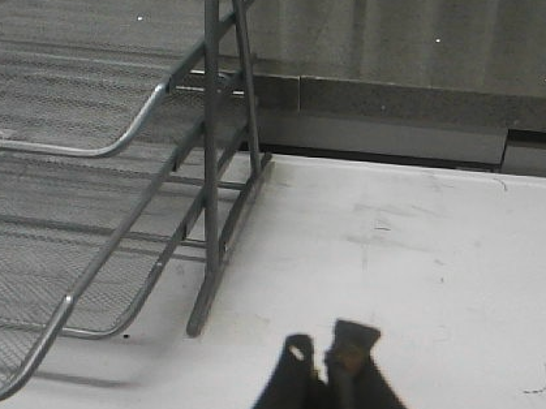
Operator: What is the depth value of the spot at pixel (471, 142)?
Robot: About 67.8 cm from the camera.
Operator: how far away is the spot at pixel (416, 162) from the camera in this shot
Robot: Close to 70.5 cm.
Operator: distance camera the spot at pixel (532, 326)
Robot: 48.3 cm from the camera.
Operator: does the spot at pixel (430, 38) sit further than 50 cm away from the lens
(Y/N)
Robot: Y
